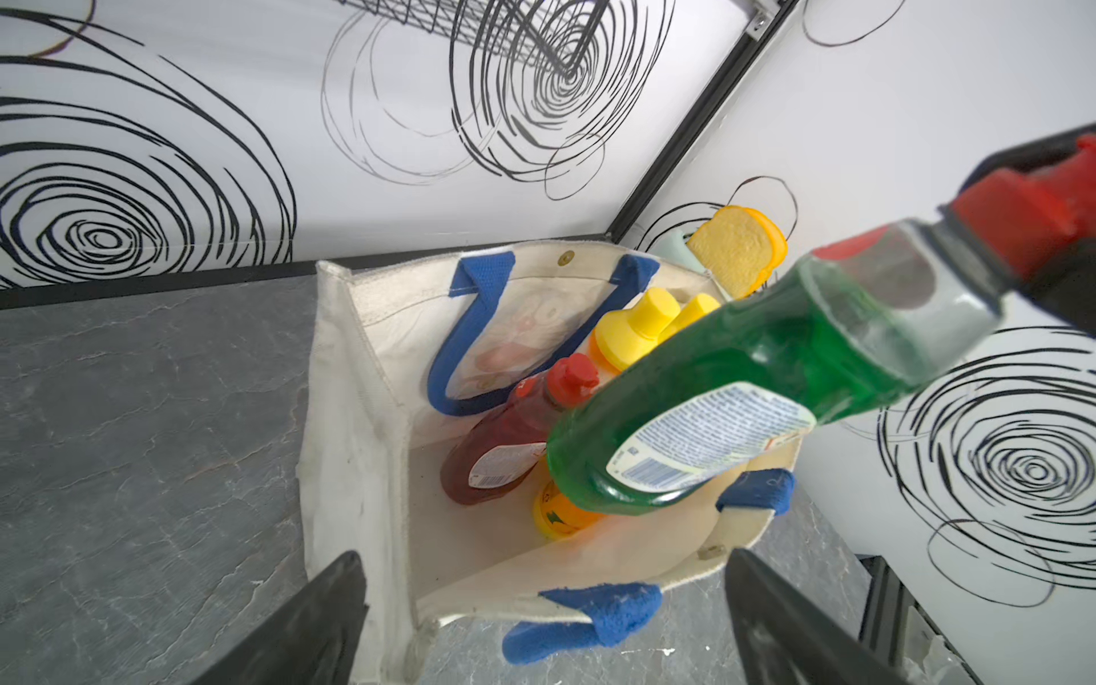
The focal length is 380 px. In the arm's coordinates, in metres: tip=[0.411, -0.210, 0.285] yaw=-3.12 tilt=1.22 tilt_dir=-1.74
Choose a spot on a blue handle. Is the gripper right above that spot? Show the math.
Blue handle: at (481, 277)
Where the gripper would land: (373, 651)
Gap right in the picture ≈ -0.016 m (as if seen from straight overhead; perspective puts the point's pixel right of the landing spot)
Gap up in the picture ≈ 0.139 m
Picture right, in the arm's axes = (cos(yaw), sin(yaw)) = (cos(-3.12), sin(-3.12)) = (-1.000, -0.022)
Picture up, in the arm's axes = (-sin(yaw), cos(yaw)) = (0.022, -1.000)
Move = gap right × picture right + gap up × picture up = -0.016 × (-1.000, -0.022) + 0.139 × (0.022, -1.000) = (0.019, -0.139) m
Goal = tip + move = (0.411, -0.210) + (0.019, -0.139) = (0.430, -0.349) m
Length of the move = √(0.019² + (-0.139)²) = 0.140 m
Lined up (within 0.02 m)? 0.140 ≥ 0.02, so no
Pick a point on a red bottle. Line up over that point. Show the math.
Red bottle: at (488, 464)
Where the gripper would land: (373, 651)
Gap right in the picture ≈ 0.046 m
Gap up in the picture ≈ 0.110 m
Picture right, in the arm's axes = (cos(yaw), sin(yaw)) = (cos(-3.12), sin(-3.12)) = (-1.000, -0.022)
Picture up, in the arm's axes = (-sin(yaw), cos(yaw)) = (0.022, -1.000)
Move = gap right × picture right + gap up × picture up = 0.046 × (-1.000, -0.022) + 0.110 × (0.022, -1.000) = (-0.044, -0.111) m
Goal = tip + move = (0.411, -0.210) + (-0.044, -0.111) = (0.367, -0.321) m
Length of the move = √((-0.044)² + (-0.111)²) = 0.119 m
Lined up before the move (within 0.02 m)? 0.119 ≥ 0.02, so no
